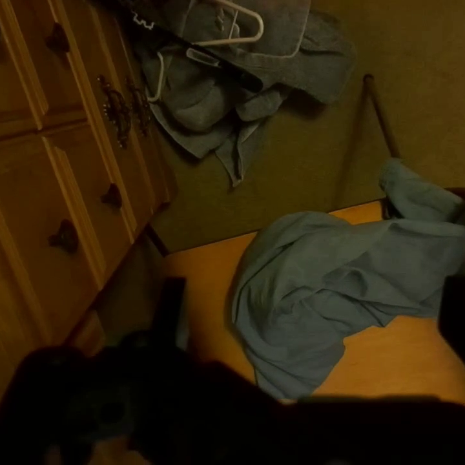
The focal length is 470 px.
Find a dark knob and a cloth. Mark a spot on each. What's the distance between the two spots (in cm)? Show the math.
Dark knob: pixel (62, 239), depth ~ 41.5 cm
Cloth: pixel (336, 275), depth ~ 63.4 cm
Difference in the image plane ~ 29.3 cm
Depth difference = 63.4 - 41.5 = 21.9 cm
Distance = sqrt(difference in the image plane**2 + depth difference**2) = sqrt(29.3**2 + 21.9**2) = 36.6 cm
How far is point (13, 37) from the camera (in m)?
0.425
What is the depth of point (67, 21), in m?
0.564
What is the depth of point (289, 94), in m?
0.946
